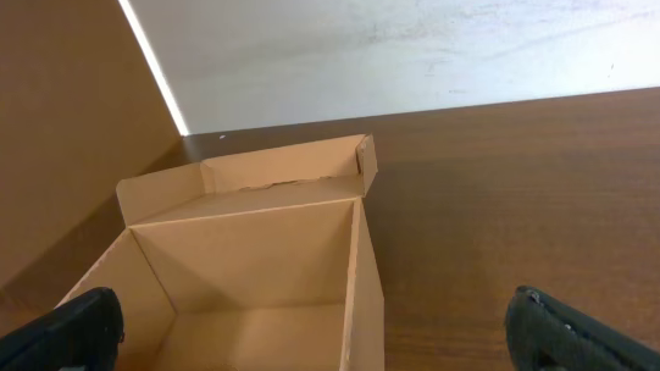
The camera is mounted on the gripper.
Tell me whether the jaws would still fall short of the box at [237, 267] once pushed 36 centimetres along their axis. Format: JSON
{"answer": false}

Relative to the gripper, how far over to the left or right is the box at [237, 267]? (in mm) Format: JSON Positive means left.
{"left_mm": 65}

